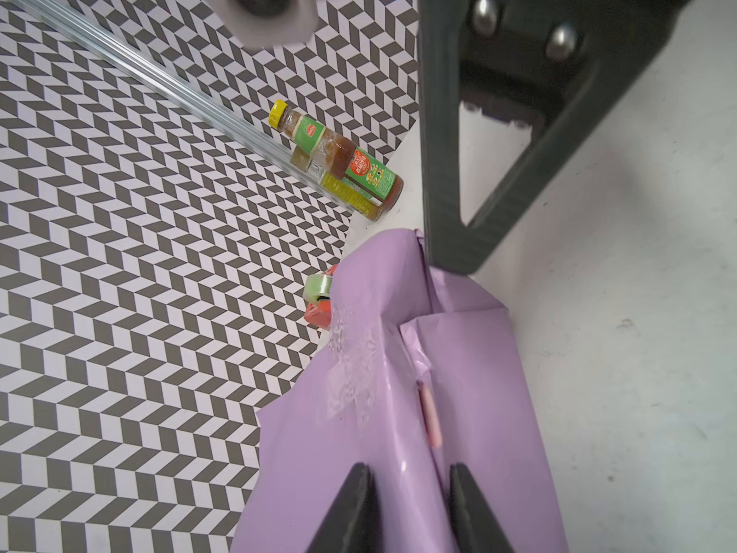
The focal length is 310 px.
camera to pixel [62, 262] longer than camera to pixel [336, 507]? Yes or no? yes
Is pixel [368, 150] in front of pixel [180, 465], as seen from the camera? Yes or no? no
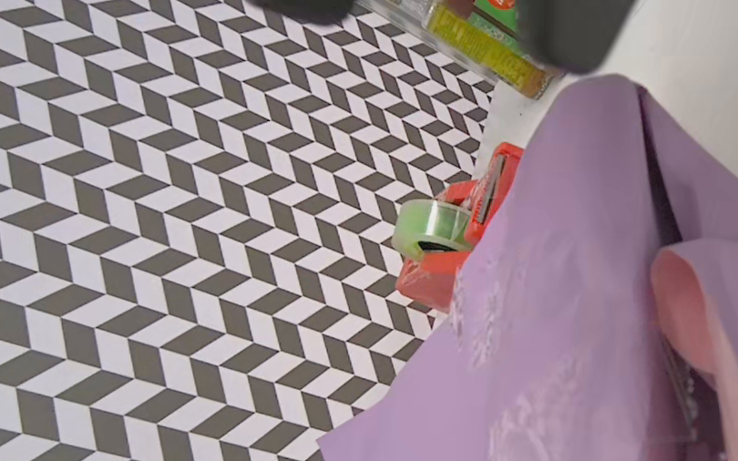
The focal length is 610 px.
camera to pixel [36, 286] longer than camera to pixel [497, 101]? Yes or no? no
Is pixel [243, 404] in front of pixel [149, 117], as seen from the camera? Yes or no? yes
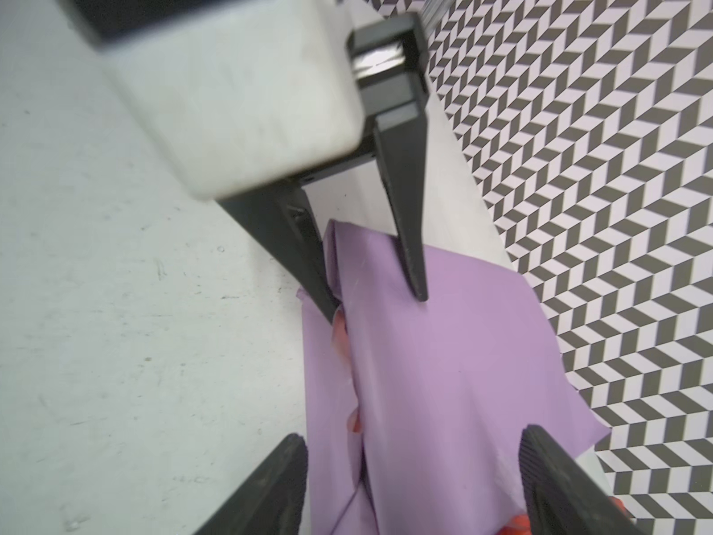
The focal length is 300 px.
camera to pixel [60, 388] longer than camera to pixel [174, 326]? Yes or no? no
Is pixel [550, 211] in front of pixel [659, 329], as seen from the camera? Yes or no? no
